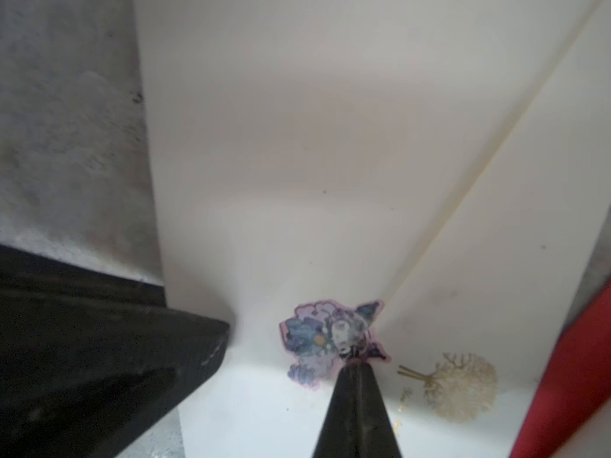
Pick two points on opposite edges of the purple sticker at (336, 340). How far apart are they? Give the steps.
Actual size ≈ 2.8 cm
Edge pixels: (286, 349), (372, 335)
Size in the image = √((372 - 286)² + (349 - 335)²) = 87 px
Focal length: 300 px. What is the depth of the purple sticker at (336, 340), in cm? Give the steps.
Distance = focal length × actual size / size in the image = 300 × 2.8 / 87 = 9.7 cm
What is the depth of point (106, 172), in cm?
9.3
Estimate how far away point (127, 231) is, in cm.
9.7
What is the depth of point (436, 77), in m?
0.070
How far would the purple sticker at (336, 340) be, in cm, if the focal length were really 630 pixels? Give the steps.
Distance = focal length × actual size / size in the image = 630 × 2.8 / 87 = 20.3 cm
